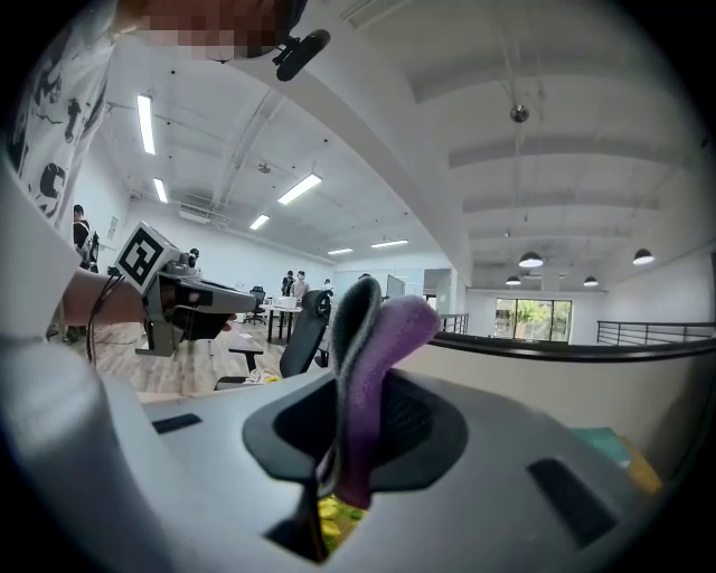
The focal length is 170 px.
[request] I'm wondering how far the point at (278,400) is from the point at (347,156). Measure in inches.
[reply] I get 140.5 inches.
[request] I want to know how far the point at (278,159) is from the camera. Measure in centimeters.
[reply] The camera is 277.6 centimeters from the point at (278,159).
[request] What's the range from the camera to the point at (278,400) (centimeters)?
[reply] 6.0 centimeters, roughly.
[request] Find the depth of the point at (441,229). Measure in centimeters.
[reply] I'd estimate 224.4 centimeters.
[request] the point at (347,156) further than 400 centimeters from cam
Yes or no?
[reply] no
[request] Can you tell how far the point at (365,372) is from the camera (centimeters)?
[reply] The point at (365,372) sits about 8.3 centimeters away.
